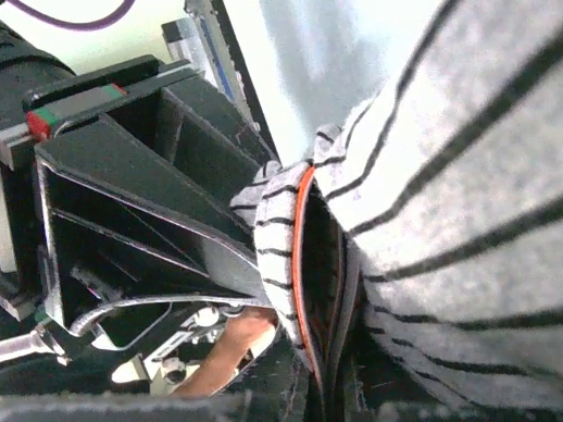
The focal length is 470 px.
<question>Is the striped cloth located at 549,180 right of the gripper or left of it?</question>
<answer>right</answer>
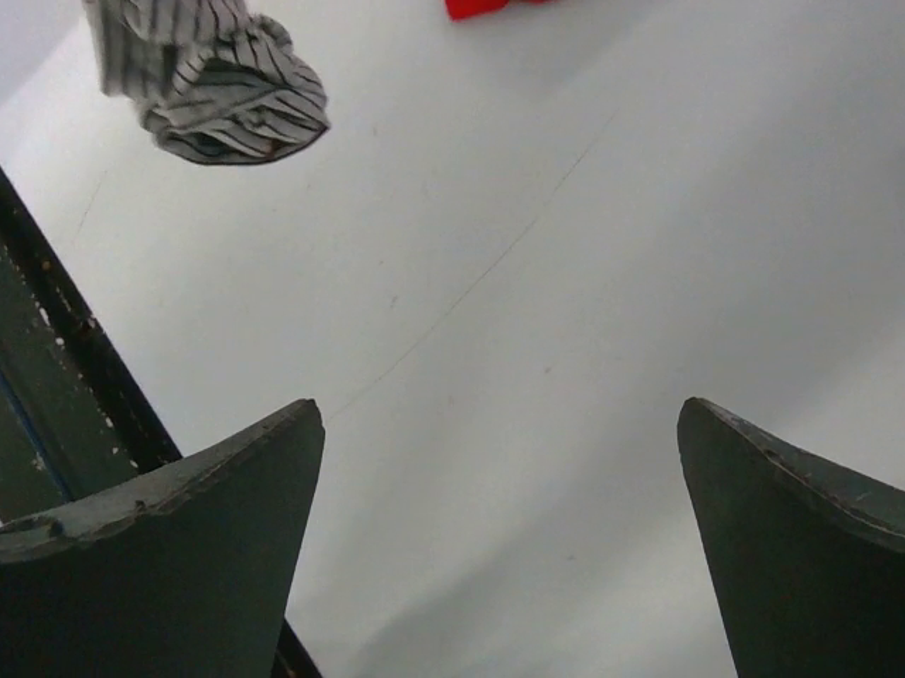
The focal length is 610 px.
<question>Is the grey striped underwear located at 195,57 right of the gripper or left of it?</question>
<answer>left</answer>
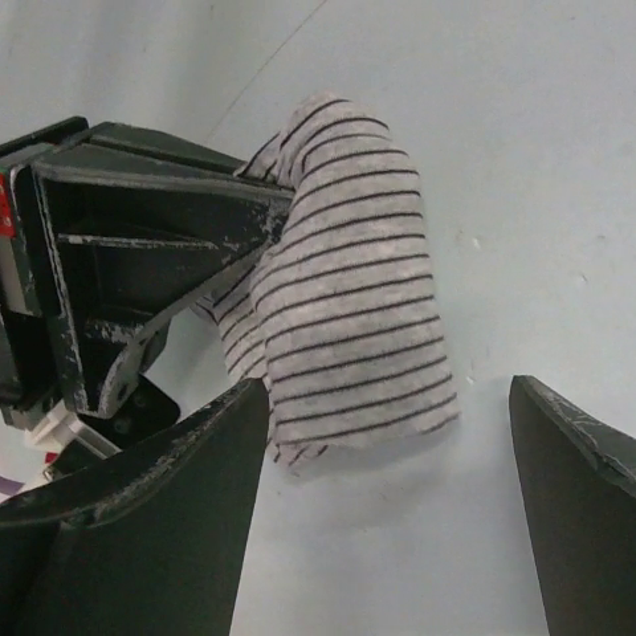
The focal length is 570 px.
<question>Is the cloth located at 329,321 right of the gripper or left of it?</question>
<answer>left</answer>
